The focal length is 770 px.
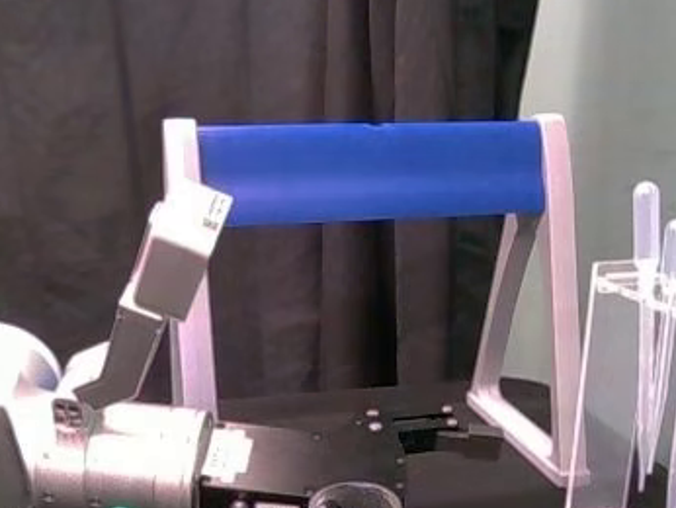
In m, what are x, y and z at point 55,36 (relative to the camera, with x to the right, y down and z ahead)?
(-0.411, -0.315, 1.126)

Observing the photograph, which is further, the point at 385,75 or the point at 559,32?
the point at 559,32

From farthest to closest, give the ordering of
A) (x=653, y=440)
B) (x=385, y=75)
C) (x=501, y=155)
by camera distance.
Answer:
(x=385, y=75)
(x=501, y=155)
(x=653, y=440)

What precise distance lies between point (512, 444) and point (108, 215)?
0.763 meters

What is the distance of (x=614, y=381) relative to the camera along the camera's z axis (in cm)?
50.5

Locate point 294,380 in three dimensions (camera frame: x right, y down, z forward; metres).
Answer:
(-0.067, 0.190, 1.147)

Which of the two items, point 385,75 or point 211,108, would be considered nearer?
point 385,75

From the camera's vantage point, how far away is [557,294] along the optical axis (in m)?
0.587

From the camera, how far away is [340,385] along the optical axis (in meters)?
1.078

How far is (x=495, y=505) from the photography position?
55.6 cm

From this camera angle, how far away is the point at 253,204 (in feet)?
1.730

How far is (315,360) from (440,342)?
257 mm

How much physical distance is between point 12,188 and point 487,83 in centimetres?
72.3

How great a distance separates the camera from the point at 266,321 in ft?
3.716

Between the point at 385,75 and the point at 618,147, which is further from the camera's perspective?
the point at 618,147

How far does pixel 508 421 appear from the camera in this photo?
67.8 centimetres

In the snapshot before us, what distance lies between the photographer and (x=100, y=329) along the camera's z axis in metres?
1.218

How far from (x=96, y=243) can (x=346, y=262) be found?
0.419 meters

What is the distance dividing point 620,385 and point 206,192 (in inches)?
13.15

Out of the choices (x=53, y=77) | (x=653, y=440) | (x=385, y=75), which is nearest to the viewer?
(x=653, y=440)

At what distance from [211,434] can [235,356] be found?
793 millimetres

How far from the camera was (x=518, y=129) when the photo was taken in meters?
0.588

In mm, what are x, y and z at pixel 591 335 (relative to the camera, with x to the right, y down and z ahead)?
(162, 53, 498)
